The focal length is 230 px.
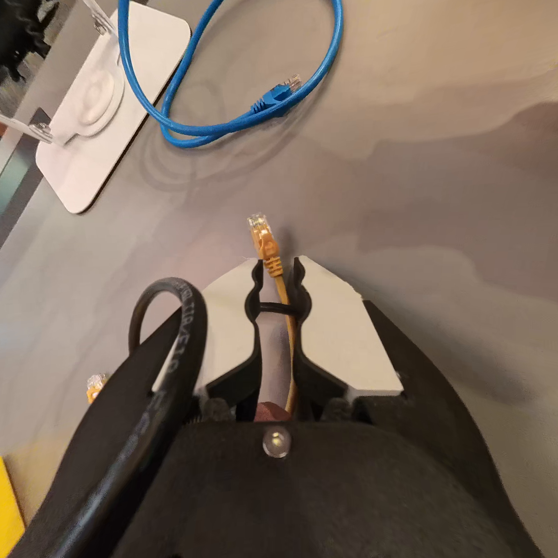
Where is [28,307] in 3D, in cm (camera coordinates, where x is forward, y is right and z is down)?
(26.5, -28.4, 3.2)

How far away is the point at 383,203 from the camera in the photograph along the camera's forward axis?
13.5 cm

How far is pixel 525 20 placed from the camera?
0.397ft

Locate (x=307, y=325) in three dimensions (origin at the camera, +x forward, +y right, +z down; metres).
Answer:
(0.082, 0.010, 0.016)

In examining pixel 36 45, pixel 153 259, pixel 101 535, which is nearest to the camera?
pixel 101 535

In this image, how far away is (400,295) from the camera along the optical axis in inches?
4.91

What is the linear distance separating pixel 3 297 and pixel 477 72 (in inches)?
19.58

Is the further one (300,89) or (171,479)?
(300,89)

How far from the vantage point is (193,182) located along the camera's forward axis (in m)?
0.196

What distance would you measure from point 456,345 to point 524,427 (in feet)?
0.126

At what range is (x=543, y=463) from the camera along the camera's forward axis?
0.095m

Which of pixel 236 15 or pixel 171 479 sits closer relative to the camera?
pixel 171 479

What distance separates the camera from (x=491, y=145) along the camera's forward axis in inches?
4.68

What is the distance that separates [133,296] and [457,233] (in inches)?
9.26

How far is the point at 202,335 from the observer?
7.3 cm

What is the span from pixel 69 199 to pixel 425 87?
0.341 metres

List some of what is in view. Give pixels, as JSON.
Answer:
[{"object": "orange cord", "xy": [284, 302]}, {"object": "black cord", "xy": [187, 326]}]

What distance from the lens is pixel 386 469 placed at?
1.78 inches
